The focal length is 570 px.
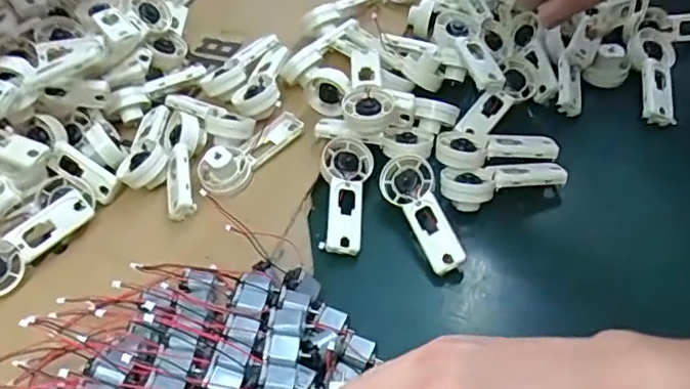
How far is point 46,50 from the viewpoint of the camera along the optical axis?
0.46m

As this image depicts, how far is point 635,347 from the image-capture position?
0.830 ft

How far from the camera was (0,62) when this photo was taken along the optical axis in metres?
0.44

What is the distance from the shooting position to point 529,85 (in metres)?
0.48

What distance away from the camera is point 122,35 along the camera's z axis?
0.45 meters

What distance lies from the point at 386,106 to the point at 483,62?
0.310 feet

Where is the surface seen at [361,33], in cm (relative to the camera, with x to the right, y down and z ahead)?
(1.5, -14.0, 49.6)

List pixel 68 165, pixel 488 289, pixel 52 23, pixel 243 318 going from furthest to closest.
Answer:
pixel 52 23 > pixel 68 165 > pixel 488 289 > pixel 243 318

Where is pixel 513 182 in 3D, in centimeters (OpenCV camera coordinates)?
(12.2, -0.9, 41.4)

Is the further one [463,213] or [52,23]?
[52,23]

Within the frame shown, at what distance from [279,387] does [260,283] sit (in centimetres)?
7.7

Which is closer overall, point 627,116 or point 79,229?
point 79,229

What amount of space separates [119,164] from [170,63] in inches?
4.95

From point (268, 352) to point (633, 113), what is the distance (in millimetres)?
364

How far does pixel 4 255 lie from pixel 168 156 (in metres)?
0.13

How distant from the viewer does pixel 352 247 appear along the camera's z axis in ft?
1.33

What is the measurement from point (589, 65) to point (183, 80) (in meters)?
0.35

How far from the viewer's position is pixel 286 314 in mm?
339

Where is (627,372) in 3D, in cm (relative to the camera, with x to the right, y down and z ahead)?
(11.7, 7.4, 23.7)

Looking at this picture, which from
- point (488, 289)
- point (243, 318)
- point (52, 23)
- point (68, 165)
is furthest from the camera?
point (52, 23)

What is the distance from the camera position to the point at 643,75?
0.47m

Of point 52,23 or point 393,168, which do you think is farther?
point 52,23

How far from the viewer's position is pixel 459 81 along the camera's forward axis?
1.623 feet
